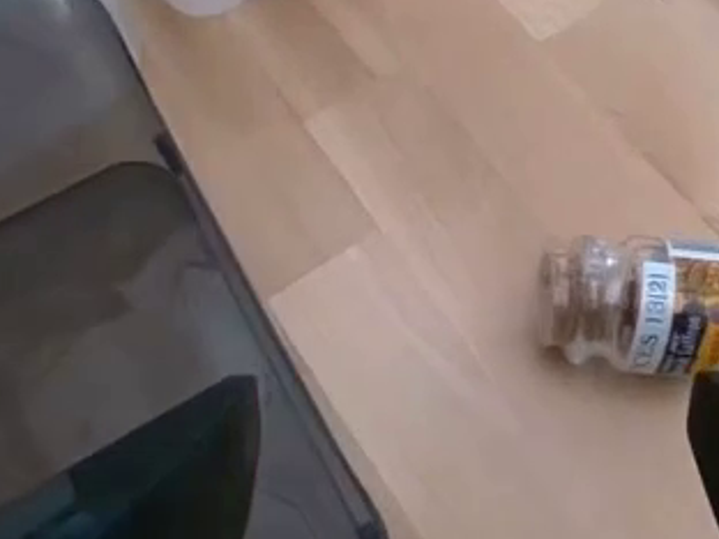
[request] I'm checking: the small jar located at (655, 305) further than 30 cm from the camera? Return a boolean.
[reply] false
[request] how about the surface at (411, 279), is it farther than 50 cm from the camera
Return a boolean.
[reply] false
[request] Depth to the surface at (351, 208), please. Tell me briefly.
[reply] Around 27.1 cm.
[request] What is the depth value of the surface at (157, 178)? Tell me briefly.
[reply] 27.9 cm from the camera.
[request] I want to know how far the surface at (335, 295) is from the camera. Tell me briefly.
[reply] About 25.9 cm.
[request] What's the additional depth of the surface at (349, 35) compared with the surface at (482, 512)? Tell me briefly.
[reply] Around 7.0 cm, I think.
